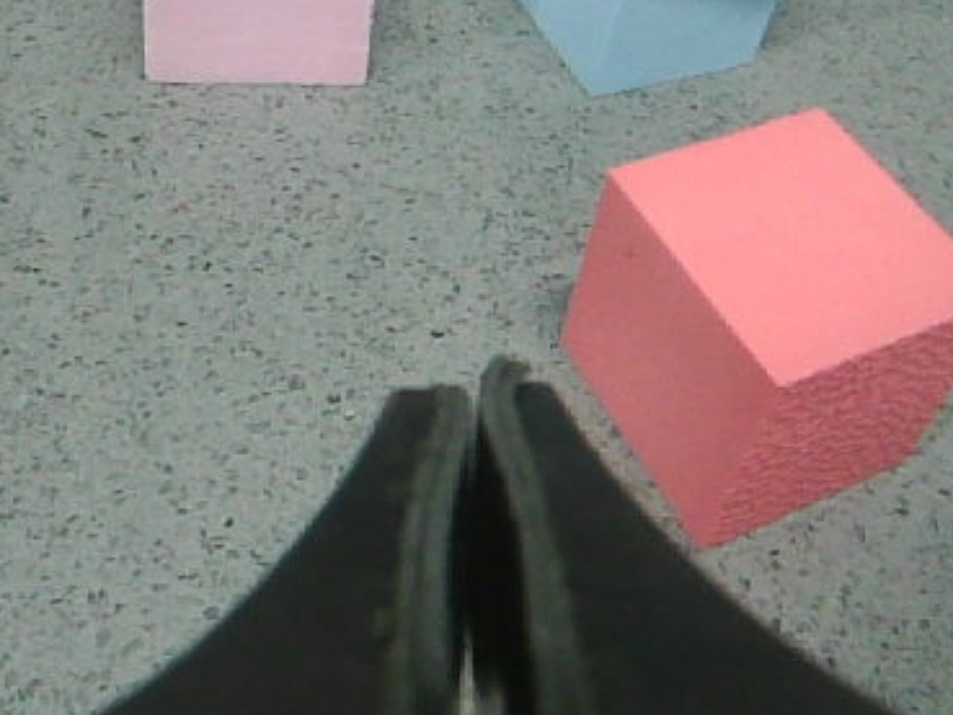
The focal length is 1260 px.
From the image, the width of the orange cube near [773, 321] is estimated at 8.2 centimeters.
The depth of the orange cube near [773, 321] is 24.4 centimeters.
